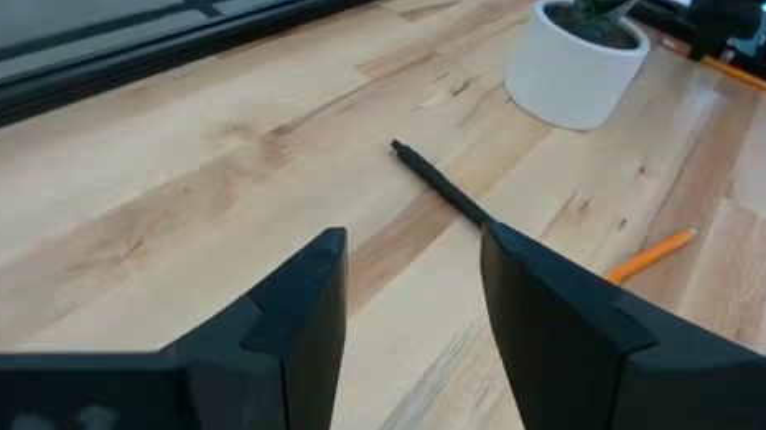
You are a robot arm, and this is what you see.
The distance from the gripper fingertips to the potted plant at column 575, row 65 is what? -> about 13.8 in
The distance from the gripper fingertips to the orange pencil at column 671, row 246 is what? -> about 12.4 in
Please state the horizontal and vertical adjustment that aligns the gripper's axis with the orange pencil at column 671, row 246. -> right 7.7 in and down 4.8 in
